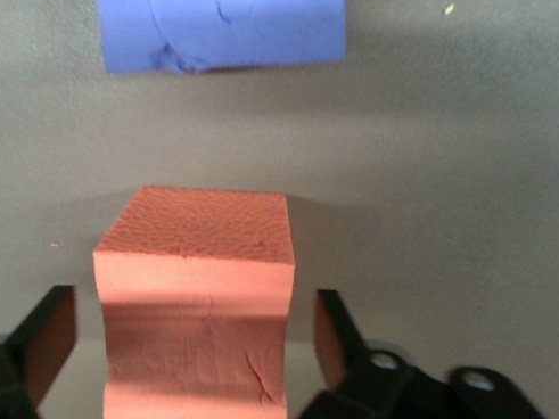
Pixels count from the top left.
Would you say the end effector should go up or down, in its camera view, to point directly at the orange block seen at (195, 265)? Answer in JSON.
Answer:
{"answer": "up"}
